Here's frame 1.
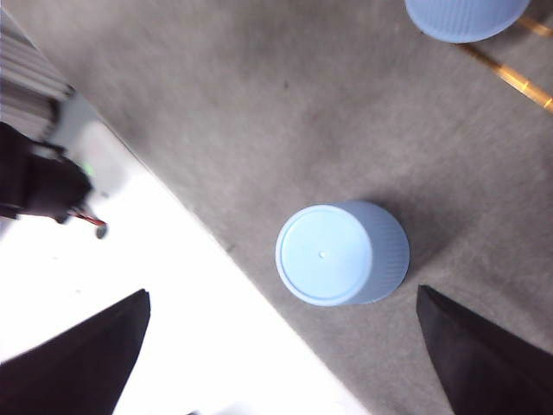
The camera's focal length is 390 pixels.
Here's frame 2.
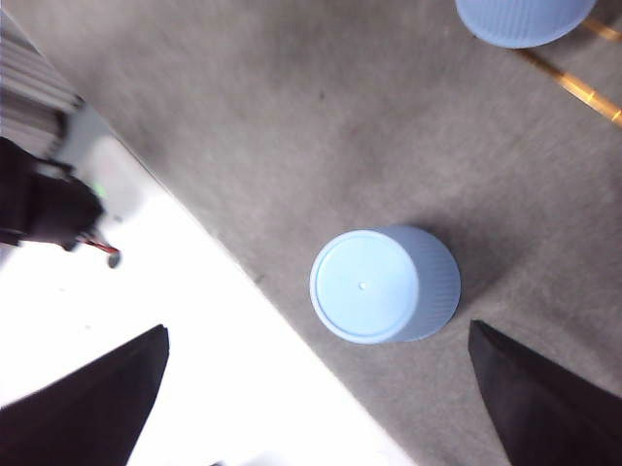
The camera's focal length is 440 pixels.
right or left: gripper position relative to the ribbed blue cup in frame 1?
left
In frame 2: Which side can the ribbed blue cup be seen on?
right
